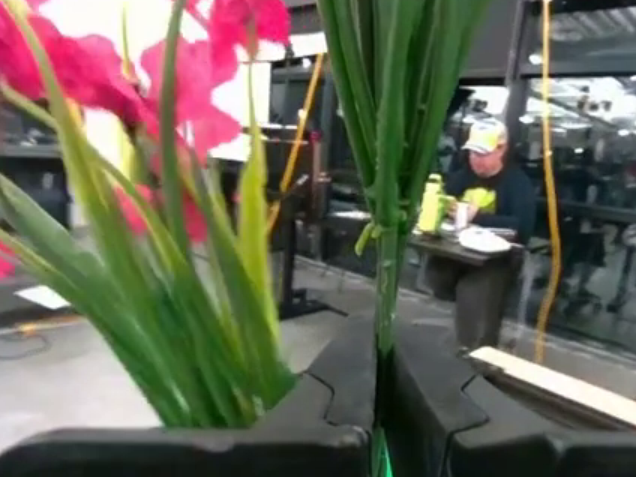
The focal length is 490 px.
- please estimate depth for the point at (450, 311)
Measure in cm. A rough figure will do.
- 269 cm
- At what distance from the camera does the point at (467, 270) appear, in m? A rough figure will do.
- 2.39 m
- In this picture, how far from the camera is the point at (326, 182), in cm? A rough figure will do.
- 251 cm
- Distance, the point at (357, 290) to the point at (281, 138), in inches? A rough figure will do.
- 64 in
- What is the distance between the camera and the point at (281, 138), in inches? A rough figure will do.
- 97 in
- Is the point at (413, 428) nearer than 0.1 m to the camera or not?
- yes
